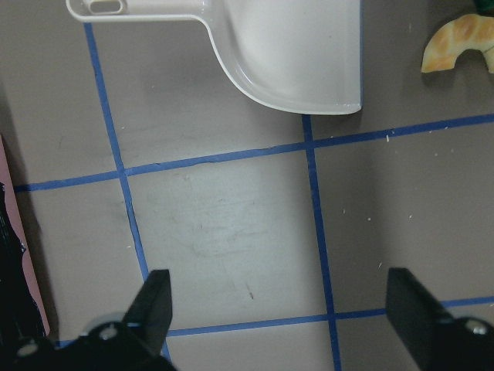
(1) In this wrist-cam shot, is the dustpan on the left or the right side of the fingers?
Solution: Right.
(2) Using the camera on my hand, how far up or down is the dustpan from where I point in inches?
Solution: Up 5.2 inches.
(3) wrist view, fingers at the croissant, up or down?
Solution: Up.
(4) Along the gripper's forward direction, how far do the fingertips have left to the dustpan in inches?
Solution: Around 11.3 inches.
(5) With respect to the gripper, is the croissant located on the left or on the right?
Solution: Right.
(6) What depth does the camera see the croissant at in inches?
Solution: Around 14.6 inches.
